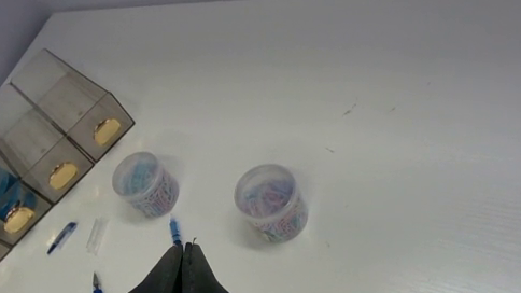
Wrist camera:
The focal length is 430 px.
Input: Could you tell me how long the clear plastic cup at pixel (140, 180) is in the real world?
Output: ~76 mm
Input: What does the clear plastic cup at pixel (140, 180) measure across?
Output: ~54 mm
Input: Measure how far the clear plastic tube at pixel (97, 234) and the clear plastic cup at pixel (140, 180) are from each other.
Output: ~96 mm
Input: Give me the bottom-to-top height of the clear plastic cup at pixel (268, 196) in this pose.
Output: ~52 mm
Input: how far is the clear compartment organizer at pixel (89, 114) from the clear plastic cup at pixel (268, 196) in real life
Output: ~269 mm
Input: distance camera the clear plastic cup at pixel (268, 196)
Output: ~392 mm
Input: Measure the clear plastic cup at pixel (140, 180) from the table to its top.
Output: ~48 mm
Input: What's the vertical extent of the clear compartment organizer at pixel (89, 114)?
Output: ~67 mm
